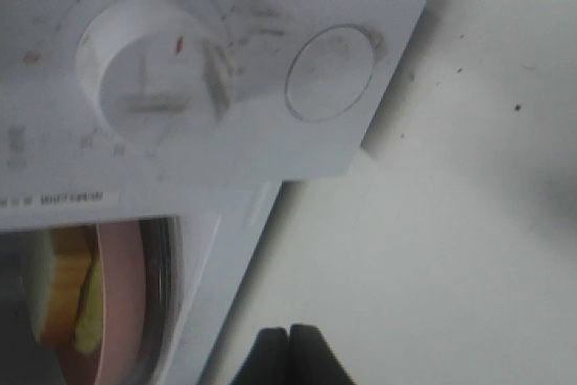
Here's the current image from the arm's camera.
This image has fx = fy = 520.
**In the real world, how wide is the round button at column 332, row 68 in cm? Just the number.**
3.4

